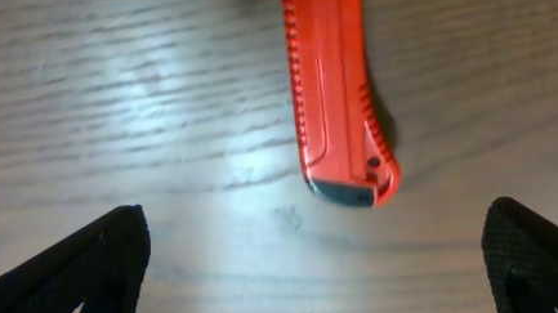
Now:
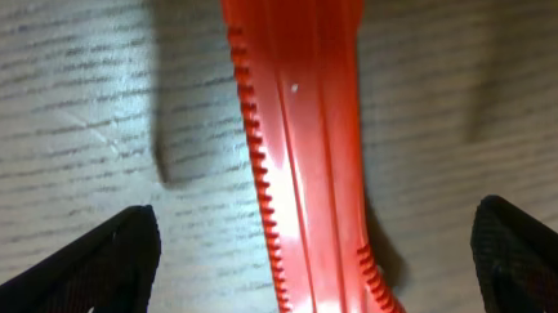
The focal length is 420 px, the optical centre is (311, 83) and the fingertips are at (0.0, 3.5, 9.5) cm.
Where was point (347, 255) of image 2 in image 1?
[351, 91]
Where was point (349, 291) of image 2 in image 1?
[352, 126]
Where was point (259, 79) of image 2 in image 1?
out of view
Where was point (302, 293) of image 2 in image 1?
[316, 129]
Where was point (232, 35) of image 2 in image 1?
out of view
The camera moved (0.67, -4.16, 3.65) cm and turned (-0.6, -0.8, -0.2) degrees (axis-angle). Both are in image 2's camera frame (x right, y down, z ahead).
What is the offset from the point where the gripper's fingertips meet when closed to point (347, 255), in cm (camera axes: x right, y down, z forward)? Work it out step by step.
Match in image 1: (351, 91)
Lens distortion: small
Without the rotation = (351, 91) rotated by (0.6, 0.8, 0.2) degrees = (357, 87)
Parallax in y = 87 - 255 = -168 px
Pixels from centre = 87 - 83 = 4 px
Depth = (focal length * move down - pixels from centre * move ahead) / parallax = (420 * (-4.16) - 4 * 3.65) / (-168) = (-1747.2 - 14.6) / (-168) = -1761.8 / (-168) = 10.5 cm
Right of the camera = (x - centre x) * depth / focal length = (347 - 311) * 10.5 / 420 = 0.9 cm
Down from the camera = (y - centre y) * depth / focal length = (255 - 83) * 10.5 / 420 = 4.3 cm
Offset = (right, down, depth) - fingertips = (0.9, 4.3, 10.5) - (0.0, 3.5, 9.5) = (0.9, 0.8, 1.0) cm
Between the fingers? maybe
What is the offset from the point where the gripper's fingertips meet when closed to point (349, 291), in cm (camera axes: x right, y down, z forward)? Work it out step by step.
Match in image 1: (352, 126)
Lens distortion: small
Without the rotation = (352, 126) rotated by (0.6, 0.8, 0.2) degrees = (358, 122)
Parallax in y = 122 - 291 = -169 px
Pixels from centre = 122 - 83 = 39 px
Depth = (focal length * move down - pixels from centre * move ahead) / parallax = (420 * (-4.16) - 39 * 3.65) / (-169) = (-1747.2 - 142.35) / (-169) = -1889.55 / (-169) = 11.2 cm
Right of the camera = (x - centre x) * depth / focal length = (349 - 311) * 11.2 / 420 = 1.0 cm
Down from the camera = (y - centre y) * depth / focal length = (291 - 83) * 11.2 / 420 = 5.5 cm
Offset = (right, down, depth) - fingertips = (1.0, 5.5, 11.2) - (0.0, 3.5, 9.5) = (1.0, 2.0, 1.7) cm
Between the fingers? no
